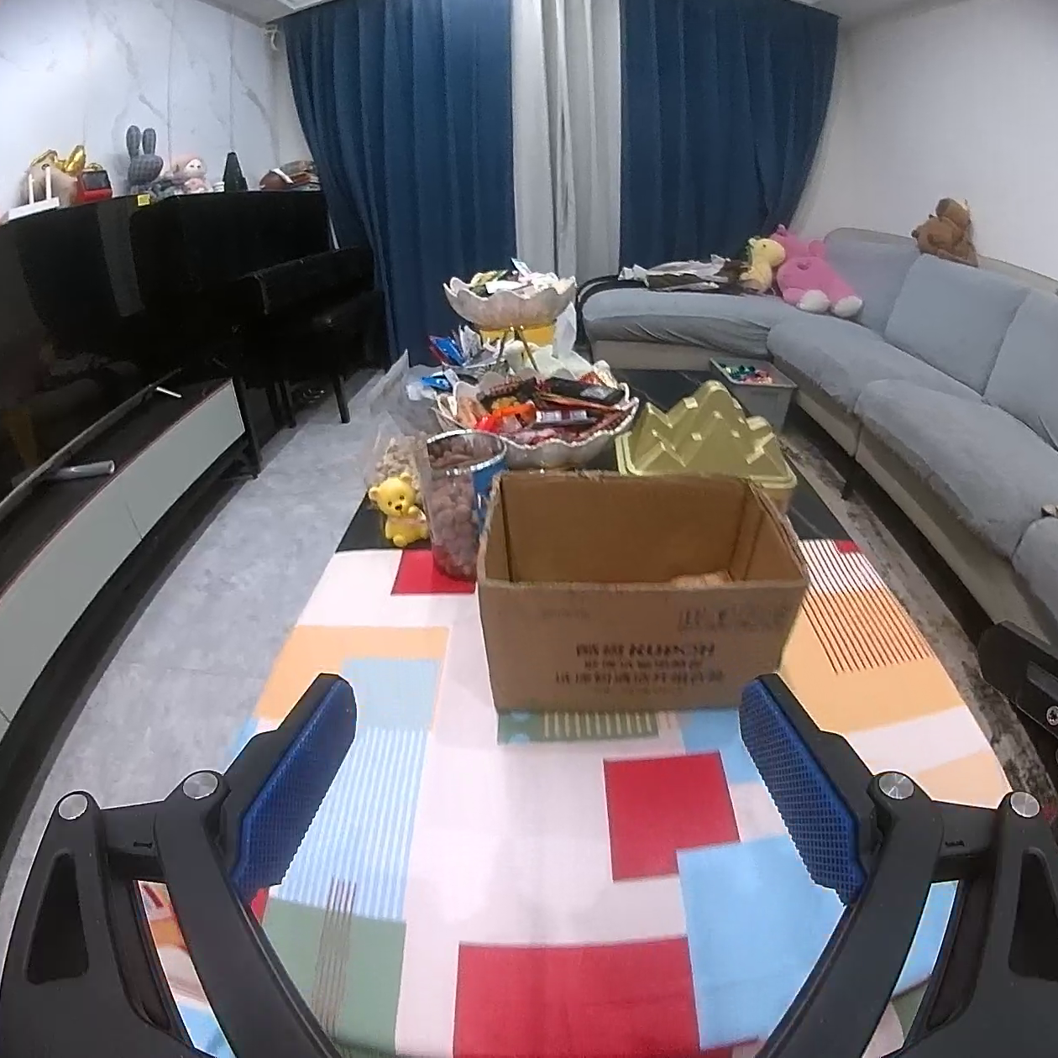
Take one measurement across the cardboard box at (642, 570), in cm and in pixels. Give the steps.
Physical size ≈ 20.2 cm
Edge pixels: (640, 709), (644, 477)
Size in the image = √((644 − 640)² + (709 − 477)²) = 232 px
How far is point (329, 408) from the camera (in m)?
2.259
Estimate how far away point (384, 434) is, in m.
0.639
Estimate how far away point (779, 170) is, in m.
2.111
